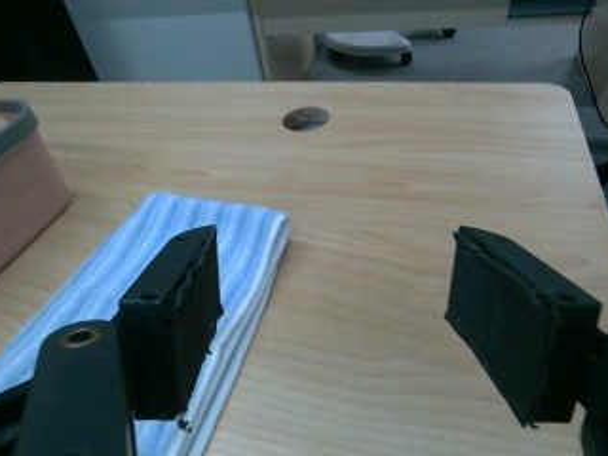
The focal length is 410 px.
does the spot at pixel (143, 263) exceed 40 cm in distance from the camera
(1) No
(2) Yes
-> (1)
What is the distance between the camera and the spot at pixel (428, 35)?
(1) 199.7 cm
(2) 124.0 cm
-> (1)
Distance between the spot at pixel (428, 35) and the spot at pixel (145, 183) please
(1) 199.5 cm
(2) 50.1 cm
(3) 125.9 cm
(4) 79.4 cm
-> (1)
